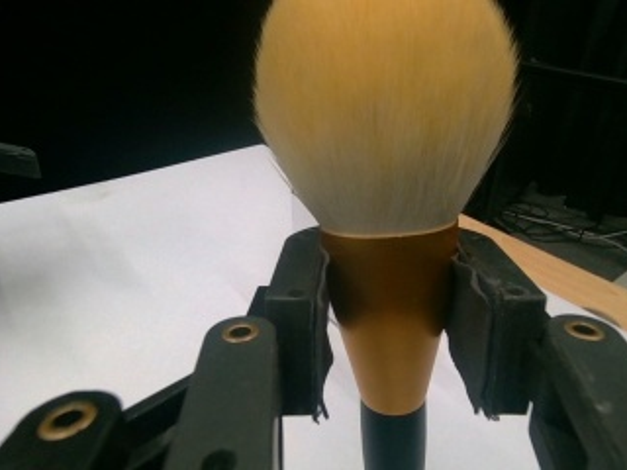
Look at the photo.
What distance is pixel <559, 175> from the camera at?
1987 mm
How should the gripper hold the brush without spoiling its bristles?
Grip it by the firm part below the bristles, with just enough force to keep it from slipping.
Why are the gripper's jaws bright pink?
They aren't pink; the gripper's jaws are black or very dark grey.
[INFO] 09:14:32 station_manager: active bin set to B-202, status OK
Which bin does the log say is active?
B-202
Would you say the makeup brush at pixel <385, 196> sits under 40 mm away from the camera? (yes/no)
No
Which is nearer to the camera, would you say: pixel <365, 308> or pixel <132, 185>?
Pixel <365, 308>
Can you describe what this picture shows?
A robot gripper with dark jaws holds a fluffy makeup brush upright above a table partly covered by a white sheet, with a dark background behind it.
